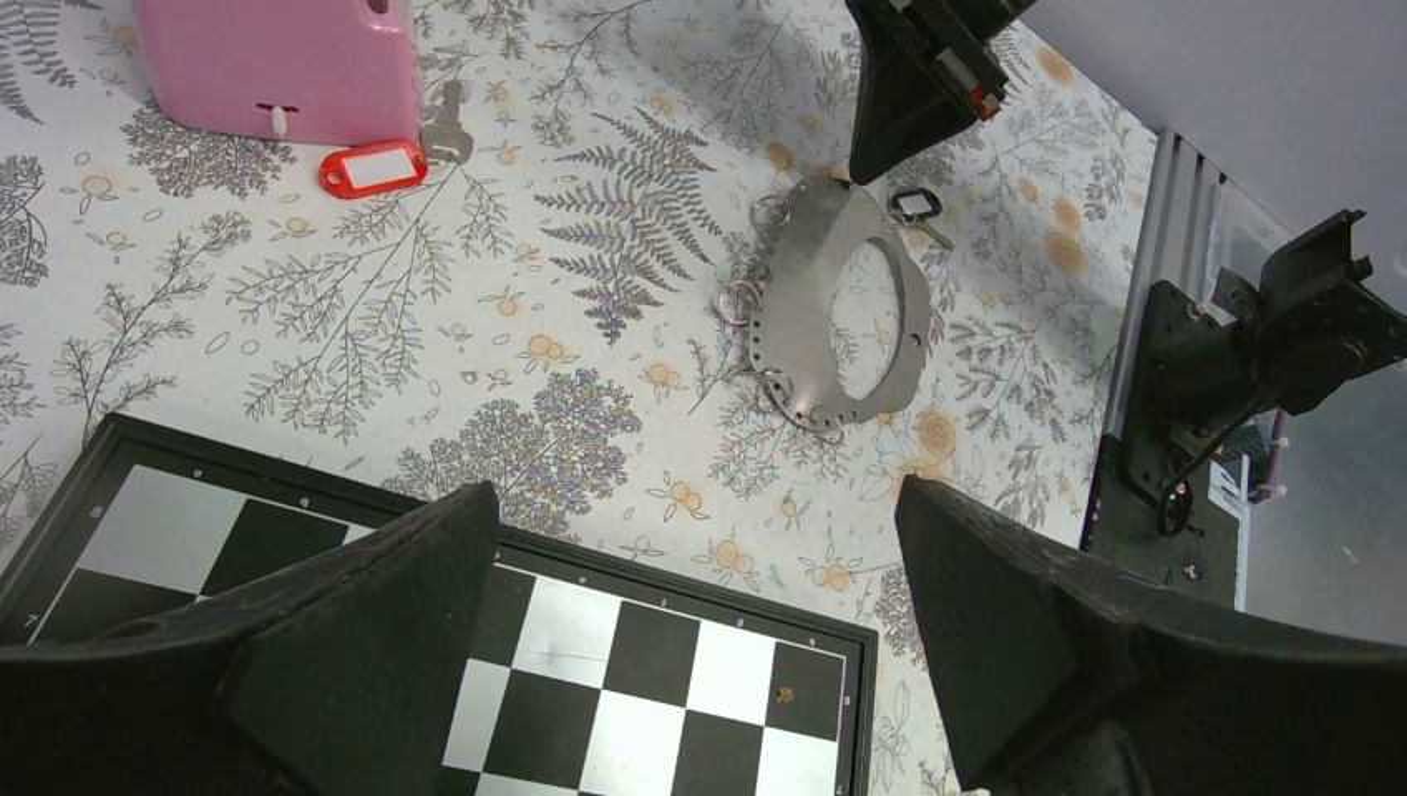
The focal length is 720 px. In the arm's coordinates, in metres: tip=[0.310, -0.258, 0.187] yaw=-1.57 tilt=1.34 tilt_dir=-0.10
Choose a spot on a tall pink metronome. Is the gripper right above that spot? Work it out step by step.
Tall pink metronome: at (274, 58)
Going straight down, the gripper lands at: (555, 610)
Offset right in the picture ~ -0.142 m
Offset up in the picture ~ 0.207 m
Picture right, in the arm's axes = (cos(yaw), sin(yaw)) = (cos(-1.57), sin(-1.57)) = (0.001, -1.000)
Picture up, in the arm's axes = (-sin(yaw), cos(yaw)) = (1.000, 0.001)
Move = offset right * picture right + offset up * picture up = -0.142 * (0.001, -1.000) + 0.207 * (1.000, 0.001) = (0.207, 0.142) m
New position = tip + move = (0.310, -0.258) + (0.207, 0.142) = (0.517, -0.116) m
Length of the move = sqrt(0.207**2 + 0.142**2) = 0.251 m
Lined up (within 0.02 m)? 0.251 >= 0.02, so no
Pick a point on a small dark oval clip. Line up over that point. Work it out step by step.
Small dark oval clip: at (911, 204)
Going straight down, the gripper lands at: (555, 610)
Offset right in the picture ~ 0.217 m
Offset up in the picture ~ 0.284 m
Picture right, in the arm's axes = (cos(yaw), sin(yaw)) = (cos(-1.57), sin(-1.57)) = (0.001, -1.000)
Picture up, in the arm's axes = (-sin(yaw), cos(yaw)) = (1.000, 0.001)
Move = offset right * picture right + offset up * picture up = 0.217 * (0.001, -1.000) + 0.284 * (1.000, 0.001) = (0.284, -0.217) m
New position = tip + move = (0.310, -0.258) + (0.284, -0.217) = (0.594, -0.475) m
Length of the move = sqrt(0.284**2 + (-0.217)**2) = 0.357 m
Lined up to begin with (within 0.02 m)? 0.357 >= 0.02, so no
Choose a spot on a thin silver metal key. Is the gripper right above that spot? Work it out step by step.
Thin silver metal key: at (447, 125)
Going straight down, the gripper lands at: (555, 610)
Offset right in the picture ~ -0.076 m
Offset up in the picture ~ 0.239 m
Picture right, in the arm's axes = (cos(yaw), sin(yaw)) = (cos(-1.57), sin(-1.57)) = (0.001, -1.000)
Picture up, in the arm's axes = (-sin(yaw), cos(yaw)) = (1.000, 0.001)
Move = offset right * picture right + offset up * picture up = -0.076 * (0.001, -1.000) + 0.239 * (1.000, 0.001) = (0.239, 0.076) m
New position = tip + move = (0.310, -0.258) + (0.239, 0.076) = (0.549, -0.182) m
Length of the move = sqrt(0.239**2 + 0.076**2) = 0.251 m
Lined up (within 0.02 m)? 0.251 >= 0.02, so no
